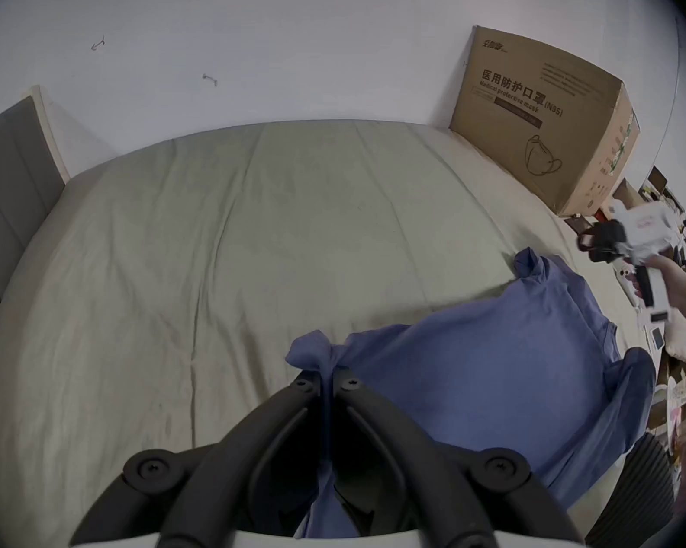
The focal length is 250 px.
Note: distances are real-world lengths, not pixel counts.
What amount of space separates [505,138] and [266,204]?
33.17 inches

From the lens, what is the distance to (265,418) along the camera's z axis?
6.8 centimetres

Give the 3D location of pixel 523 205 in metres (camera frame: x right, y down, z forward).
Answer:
(0.488, -0.180, 0.531)

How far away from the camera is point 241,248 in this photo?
0.310 meters

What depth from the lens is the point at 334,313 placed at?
0.881ft

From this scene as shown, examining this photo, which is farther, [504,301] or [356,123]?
[356,123]

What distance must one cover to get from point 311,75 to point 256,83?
0.173 meters

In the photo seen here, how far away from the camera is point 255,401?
198 mm

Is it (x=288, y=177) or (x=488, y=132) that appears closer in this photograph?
(x=288, y=177)

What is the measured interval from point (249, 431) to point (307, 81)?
846mm

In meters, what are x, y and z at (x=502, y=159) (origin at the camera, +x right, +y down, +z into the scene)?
(0.580, -0.404, 0.707)

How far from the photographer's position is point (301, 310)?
0.265 meters

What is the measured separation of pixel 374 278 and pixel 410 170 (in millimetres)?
340

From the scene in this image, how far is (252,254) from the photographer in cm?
30.6

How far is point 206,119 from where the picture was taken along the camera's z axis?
1.891 feet

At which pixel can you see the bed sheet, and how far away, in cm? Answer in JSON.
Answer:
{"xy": [188, 259], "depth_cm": 28.7}

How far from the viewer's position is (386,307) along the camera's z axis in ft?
0.925

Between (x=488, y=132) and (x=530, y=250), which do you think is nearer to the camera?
(x=530, y=250)
